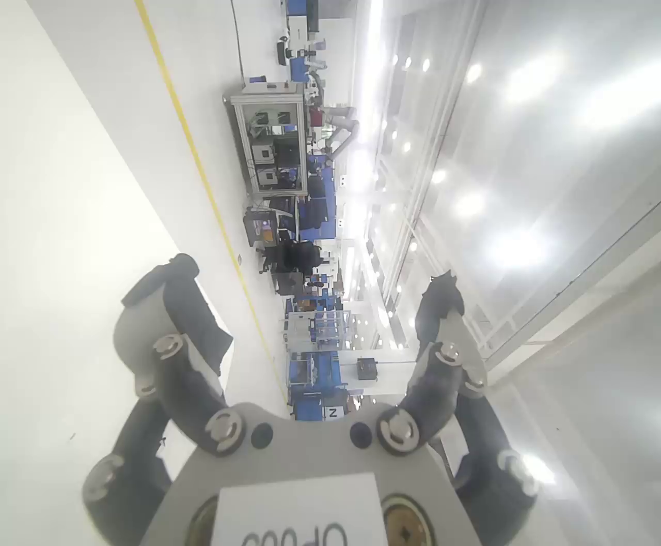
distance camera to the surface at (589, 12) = 268 cm
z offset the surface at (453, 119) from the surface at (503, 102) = 103 cm
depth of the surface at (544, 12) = 313 cm
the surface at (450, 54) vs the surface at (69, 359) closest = the surface at (69, 359)
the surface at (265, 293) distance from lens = 425 cm
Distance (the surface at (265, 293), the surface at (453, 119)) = 519 cm
